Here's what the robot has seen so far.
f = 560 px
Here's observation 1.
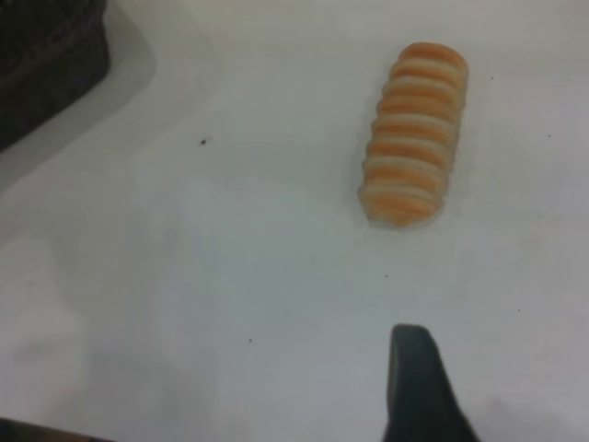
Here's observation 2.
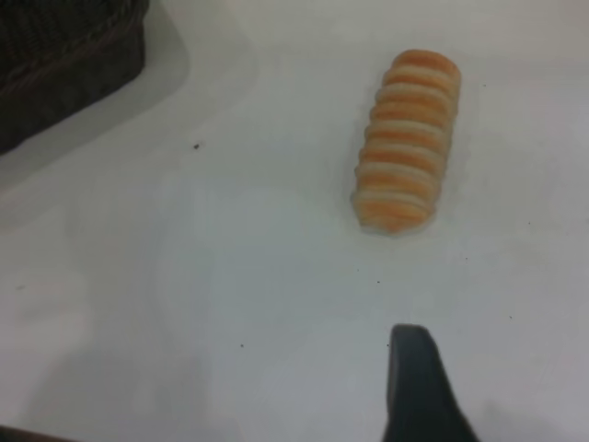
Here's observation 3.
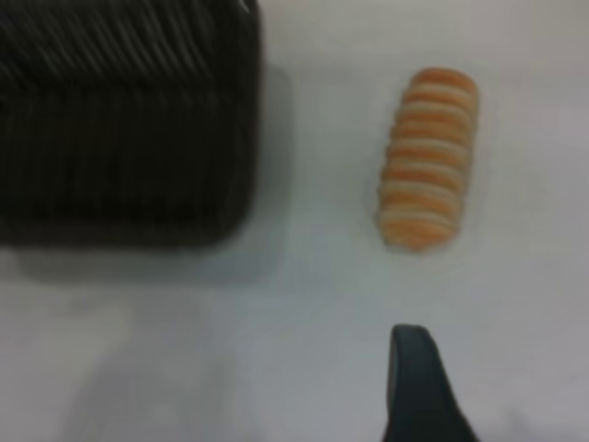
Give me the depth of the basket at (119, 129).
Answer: 0.503 m
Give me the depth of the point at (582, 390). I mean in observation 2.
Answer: 0.375 m
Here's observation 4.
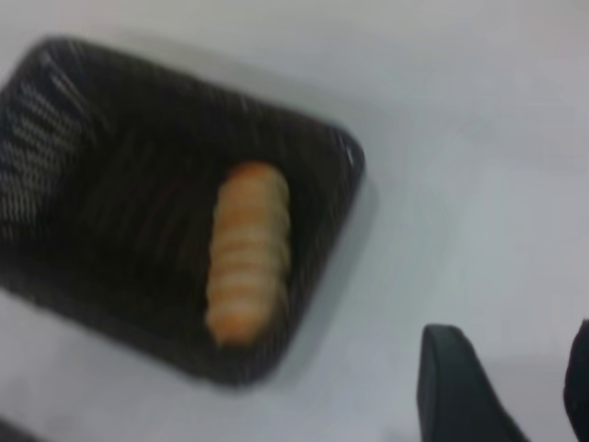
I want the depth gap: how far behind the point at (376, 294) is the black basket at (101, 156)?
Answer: 0.076 m
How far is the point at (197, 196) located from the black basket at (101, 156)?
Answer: 0.105 m
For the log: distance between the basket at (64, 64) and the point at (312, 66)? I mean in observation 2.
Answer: 0.203 m
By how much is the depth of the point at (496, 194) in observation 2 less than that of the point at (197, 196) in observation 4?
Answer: 0.070 m
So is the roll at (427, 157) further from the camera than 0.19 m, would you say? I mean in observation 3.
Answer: Yes
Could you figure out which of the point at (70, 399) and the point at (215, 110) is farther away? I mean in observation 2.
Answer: The point at (215, 110)
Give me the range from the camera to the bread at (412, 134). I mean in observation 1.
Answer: 0.406 m
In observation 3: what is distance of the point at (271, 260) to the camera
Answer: 0.446 m
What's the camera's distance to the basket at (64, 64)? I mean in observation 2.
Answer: 0.451 m
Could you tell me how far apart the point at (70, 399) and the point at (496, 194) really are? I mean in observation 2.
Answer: 0.355 m
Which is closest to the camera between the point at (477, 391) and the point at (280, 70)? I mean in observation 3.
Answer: The point at (477, 391)
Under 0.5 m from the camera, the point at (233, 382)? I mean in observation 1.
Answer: Yes
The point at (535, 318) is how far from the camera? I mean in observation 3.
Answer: 0.395 m
